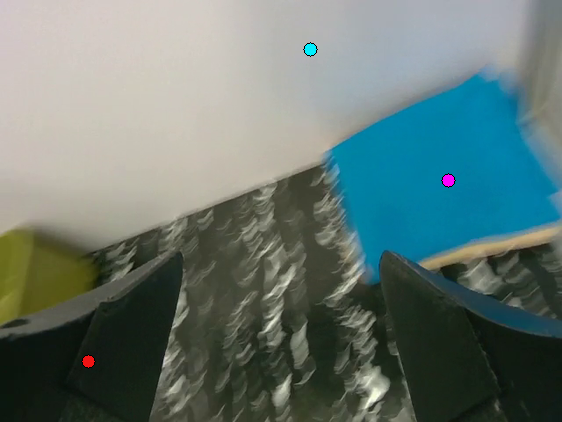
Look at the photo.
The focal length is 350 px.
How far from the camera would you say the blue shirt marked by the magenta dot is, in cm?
43.4
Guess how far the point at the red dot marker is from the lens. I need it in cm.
7.8
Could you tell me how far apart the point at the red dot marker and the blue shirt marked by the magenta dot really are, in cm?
44.3
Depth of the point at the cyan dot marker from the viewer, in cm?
40.4
